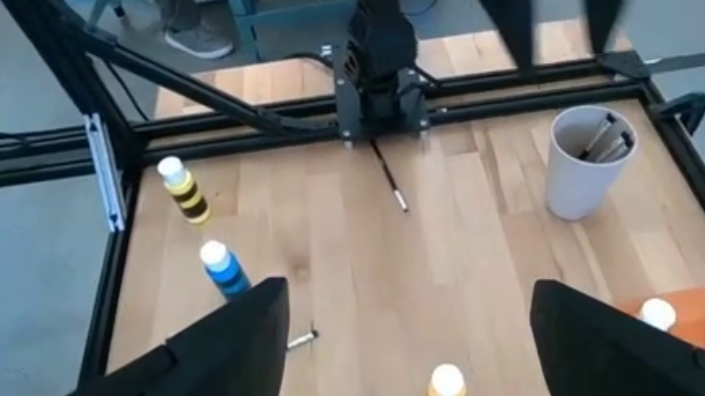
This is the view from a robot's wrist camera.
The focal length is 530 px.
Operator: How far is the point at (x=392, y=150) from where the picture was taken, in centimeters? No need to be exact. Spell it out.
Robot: Seventy-three centimetres.
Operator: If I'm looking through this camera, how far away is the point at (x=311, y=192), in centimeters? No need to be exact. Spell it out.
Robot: Seventy centimetres.
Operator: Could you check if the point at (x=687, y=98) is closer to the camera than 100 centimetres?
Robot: Yes.
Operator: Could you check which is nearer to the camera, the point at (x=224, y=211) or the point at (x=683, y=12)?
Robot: The point at (x=224, y=211).
